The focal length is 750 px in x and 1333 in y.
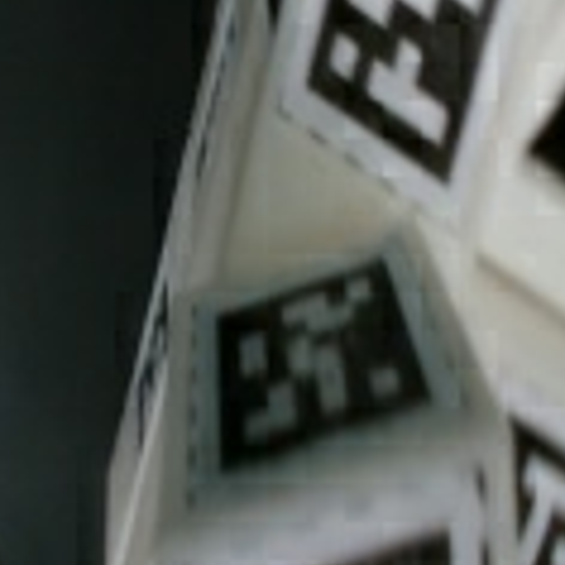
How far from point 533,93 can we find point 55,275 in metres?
0.139

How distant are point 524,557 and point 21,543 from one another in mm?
155

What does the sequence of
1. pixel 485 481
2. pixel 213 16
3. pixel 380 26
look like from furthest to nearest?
pixel 213 16
pixel 380 26
pixel 485 481

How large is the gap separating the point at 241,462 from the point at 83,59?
0.435ft

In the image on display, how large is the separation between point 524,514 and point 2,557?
0.161m

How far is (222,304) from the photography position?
0.090m

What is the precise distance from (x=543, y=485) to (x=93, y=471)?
0.141m

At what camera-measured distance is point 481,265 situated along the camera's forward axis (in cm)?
10.6

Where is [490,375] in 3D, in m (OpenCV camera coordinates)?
(0.029, 0.007, 0.104)

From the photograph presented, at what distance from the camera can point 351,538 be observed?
0.067 meters

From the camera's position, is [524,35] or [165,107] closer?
[524,35]

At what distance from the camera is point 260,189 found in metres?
0.096

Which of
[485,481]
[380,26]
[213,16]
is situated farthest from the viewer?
[213,16]

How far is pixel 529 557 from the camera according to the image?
0.110 meters

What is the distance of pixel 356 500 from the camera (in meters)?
0.066

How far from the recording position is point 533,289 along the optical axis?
0.110 m

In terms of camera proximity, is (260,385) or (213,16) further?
(213,16)

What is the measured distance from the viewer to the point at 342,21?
9.2cm

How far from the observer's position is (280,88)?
0.093 meters

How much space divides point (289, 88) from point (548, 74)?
0.117 feet

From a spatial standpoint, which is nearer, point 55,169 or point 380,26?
point 380,26

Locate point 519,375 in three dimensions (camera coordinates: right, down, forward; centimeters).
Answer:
(3.2, 0.7, 10.4)

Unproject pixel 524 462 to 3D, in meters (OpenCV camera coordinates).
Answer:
(0.034, 0.014, 0.107)
